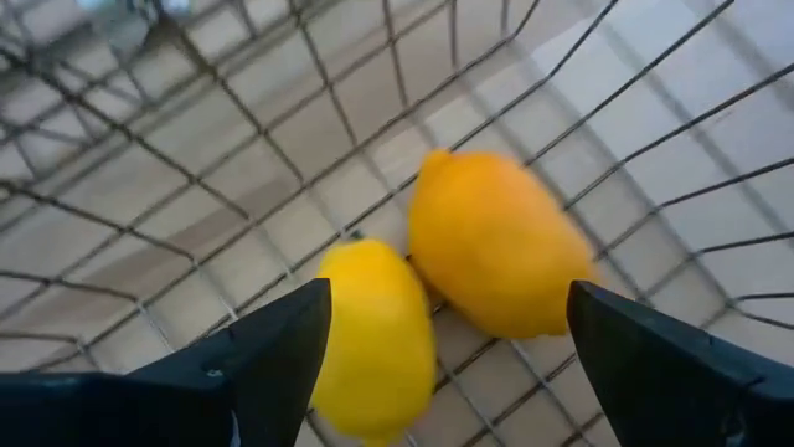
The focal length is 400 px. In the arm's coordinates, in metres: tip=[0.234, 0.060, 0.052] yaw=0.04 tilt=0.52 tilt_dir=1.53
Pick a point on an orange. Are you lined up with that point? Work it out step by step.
Orange: at (498, 248)
Going straight down, the gripper lands at: (425, 297)
Offset right in the image ≈ 0.023 m
Offset up in the image ≈ 0.016 m
Image right, in the arm's axes = (cos(yaw), sin(yaw)) = (cos(0.04), sin(0.04)) = (0.999, 0.040)
Image up, in the arm's axes = (-sin(yaw), cos(yaw)) = (-0.040, 0.999)
Move = offset right × image right + offset up × image up = 0.023 × (0.999, 0.040) + 0.016 × (-0.040, 0.999) = (0.022, 0.017) m
New position = tip + move = (0.234, 0.060) + (0.022, 0.017) = (0.256, 0.077) m
Length of the move = √(0.022² + 0.017²) = 0.028 m
Lined up (within 0.02 m)? 0.028 ≥ 0.02, so no
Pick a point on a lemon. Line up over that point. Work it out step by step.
Lemon: at (370, 335)
Going straight down, the gripper lands at: (425, 297)
Offset right in the image ≈ -0.019 m
Offset up in the image ≈ -0.012 m
Image right, in the arm's axes = (cos(yaw), sin(yaw)) = (cos(0.04), sin(0.04)) = (0.999, 0.040)
Image up, in the arm's axes = (-sin(yaw), cos(yaw)) = (-0.040, 0.999)
Move = offset right × image right + offset up × image up = -0.019 × (0.999, 0.040) + (-0.012) × (-0.040, 0.999) = (-0.019, -0.013) m
New position = tip + move = (0.234, 0.060) + (-0.019, -0.013) = (0.215, 0.047) m
Length of the move = √((-0.019)² + (-0.013)²) = 0.023 m
Lined up already (within 0.02 m)? 0.023 ≥ 0.02, so no
